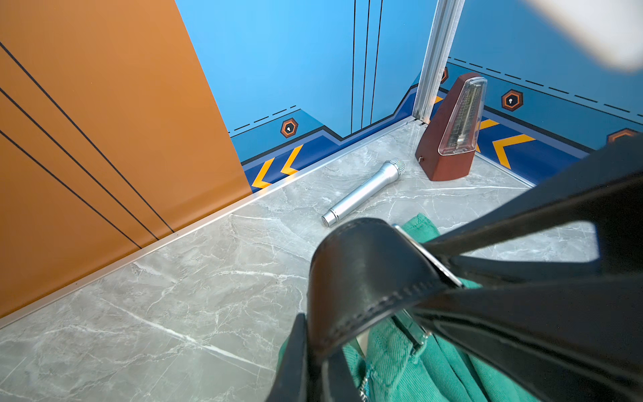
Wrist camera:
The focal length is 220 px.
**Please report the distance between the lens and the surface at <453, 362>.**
26cm

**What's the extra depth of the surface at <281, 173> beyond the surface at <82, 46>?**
31cm

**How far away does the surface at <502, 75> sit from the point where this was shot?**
53cm

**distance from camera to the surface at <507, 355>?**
8cm

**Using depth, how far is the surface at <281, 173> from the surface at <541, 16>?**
62cm

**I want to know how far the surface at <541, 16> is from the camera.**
44cm

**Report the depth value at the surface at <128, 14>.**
30cm

